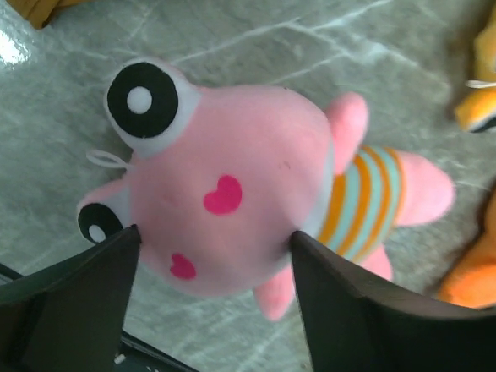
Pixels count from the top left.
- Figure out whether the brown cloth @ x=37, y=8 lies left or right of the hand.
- Left.
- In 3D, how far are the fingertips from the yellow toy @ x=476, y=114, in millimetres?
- 205 mm.
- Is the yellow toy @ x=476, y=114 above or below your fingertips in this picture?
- Above.
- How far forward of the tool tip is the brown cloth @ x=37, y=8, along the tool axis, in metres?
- 0.046 m.
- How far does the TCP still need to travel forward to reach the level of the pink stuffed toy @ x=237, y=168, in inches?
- 0.3 in.
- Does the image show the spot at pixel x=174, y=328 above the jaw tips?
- No.
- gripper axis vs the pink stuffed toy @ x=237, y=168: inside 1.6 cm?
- No.
